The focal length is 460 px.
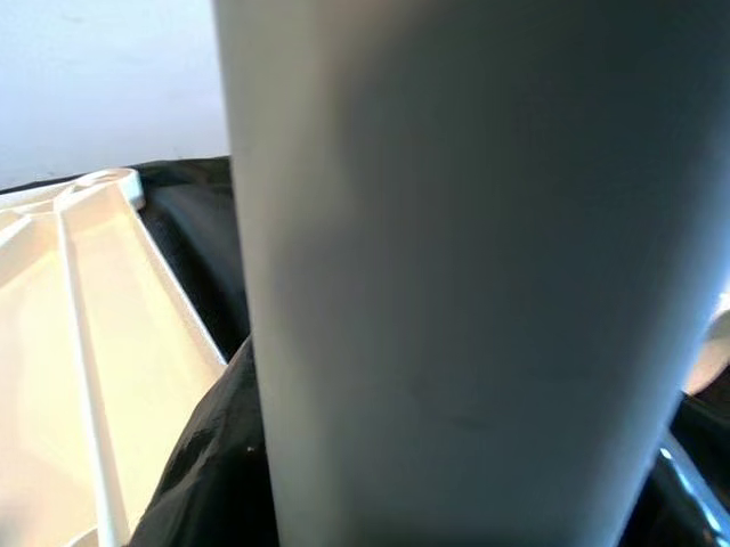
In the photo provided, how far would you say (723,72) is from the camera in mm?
44

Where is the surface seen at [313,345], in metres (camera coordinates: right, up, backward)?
(-0.007, -0.010, -0.059)

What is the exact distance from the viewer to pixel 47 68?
45.6cm

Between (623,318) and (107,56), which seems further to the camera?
(107,56)

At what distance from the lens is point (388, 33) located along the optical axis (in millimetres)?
46

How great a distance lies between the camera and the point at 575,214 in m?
0.050

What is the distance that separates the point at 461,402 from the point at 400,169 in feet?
0.098

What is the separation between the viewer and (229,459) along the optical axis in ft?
0.201

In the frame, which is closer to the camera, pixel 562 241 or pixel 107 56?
pixel 562 241

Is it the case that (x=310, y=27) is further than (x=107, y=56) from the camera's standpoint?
No

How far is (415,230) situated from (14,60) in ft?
1.835

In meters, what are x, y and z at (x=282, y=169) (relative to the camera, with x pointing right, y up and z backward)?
(-0.010, 0.012, -0.055)

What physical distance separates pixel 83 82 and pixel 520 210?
551 millimetres

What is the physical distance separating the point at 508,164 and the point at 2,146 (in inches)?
22.37

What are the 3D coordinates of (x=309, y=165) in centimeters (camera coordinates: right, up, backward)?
(-0.6, 1.2, -5.3)

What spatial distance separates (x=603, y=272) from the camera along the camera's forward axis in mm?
52

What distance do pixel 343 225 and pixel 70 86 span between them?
0.540m

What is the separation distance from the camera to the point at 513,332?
54 mm

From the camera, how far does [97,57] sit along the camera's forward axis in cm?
46.8

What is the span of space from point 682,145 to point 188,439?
0.069 m

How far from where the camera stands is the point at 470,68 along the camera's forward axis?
0.046m
